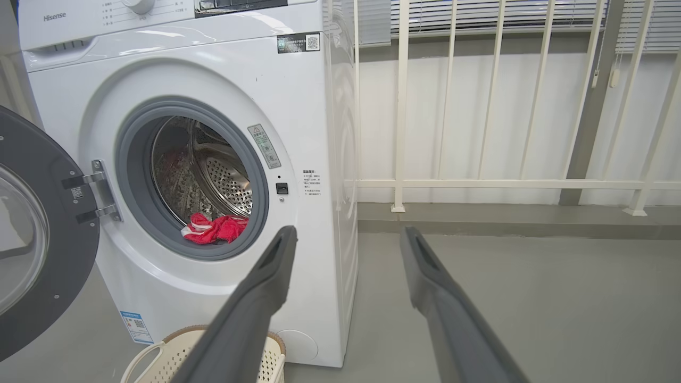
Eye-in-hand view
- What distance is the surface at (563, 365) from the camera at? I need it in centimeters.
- It's 59.8 centimeters away.
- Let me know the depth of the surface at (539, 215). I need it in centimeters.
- It's 124.3 centimeters away.
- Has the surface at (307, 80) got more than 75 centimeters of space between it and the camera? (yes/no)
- no
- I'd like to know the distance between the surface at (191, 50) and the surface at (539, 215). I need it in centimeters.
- 148.9 centimeters or so.
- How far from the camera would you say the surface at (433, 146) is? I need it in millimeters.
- Roughly 1325 millimeters from the viewpoint.
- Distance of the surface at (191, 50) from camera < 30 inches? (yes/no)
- yes
